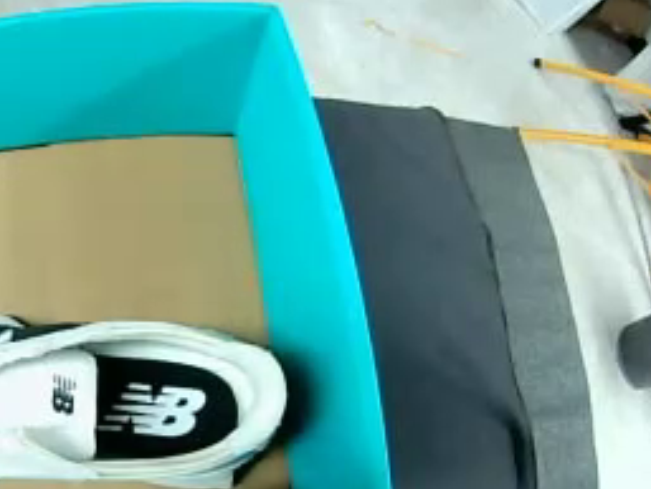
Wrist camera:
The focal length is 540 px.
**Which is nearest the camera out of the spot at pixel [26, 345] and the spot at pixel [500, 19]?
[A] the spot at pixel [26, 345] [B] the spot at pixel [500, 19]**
A

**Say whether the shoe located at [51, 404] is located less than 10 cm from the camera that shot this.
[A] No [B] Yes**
A

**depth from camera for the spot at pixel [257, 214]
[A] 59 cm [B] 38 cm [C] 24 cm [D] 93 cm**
B

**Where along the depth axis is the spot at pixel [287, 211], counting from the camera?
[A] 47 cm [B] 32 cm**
B

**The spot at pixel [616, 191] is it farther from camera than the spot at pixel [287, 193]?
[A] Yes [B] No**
A

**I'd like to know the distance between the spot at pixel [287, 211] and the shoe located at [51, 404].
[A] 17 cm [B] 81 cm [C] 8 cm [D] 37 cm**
A

